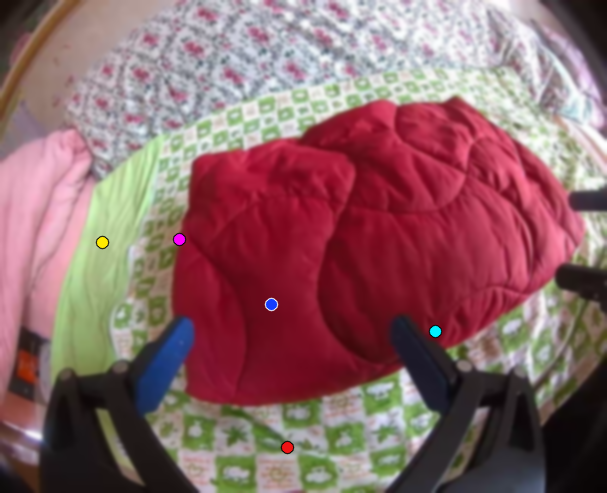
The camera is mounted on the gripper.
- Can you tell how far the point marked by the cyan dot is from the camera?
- 13.4 cm
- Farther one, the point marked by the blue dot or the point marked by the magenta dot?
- the point marked by the magenta dot
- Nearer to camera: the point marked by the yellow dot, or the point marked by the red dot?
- the point marked by the red dot
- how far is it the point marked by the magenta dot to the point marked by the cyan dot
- 26.1 cm
